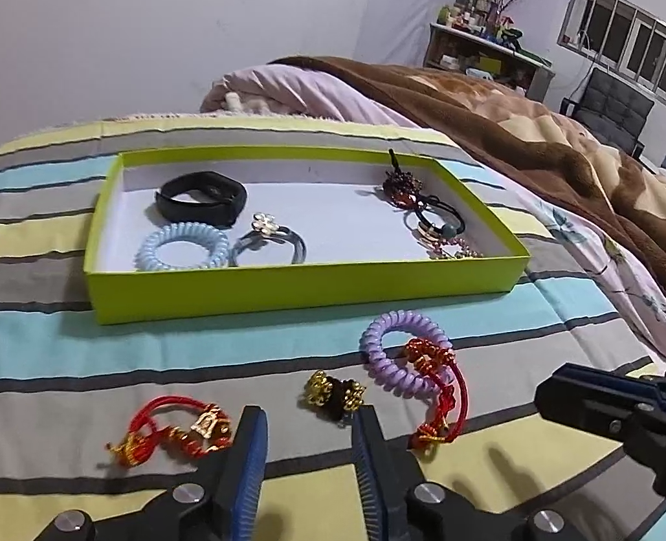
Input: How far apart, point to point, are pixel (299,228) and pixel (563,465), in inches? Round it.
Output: About 9 inches.
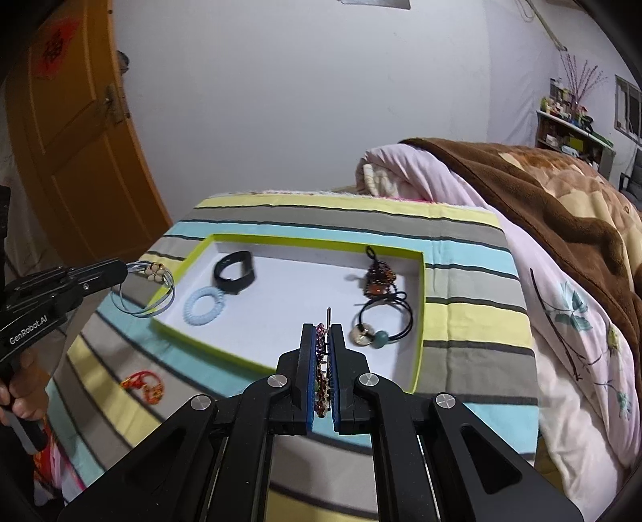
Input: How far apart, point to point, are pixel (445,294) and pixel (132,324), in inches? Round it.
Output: About 15 inches.
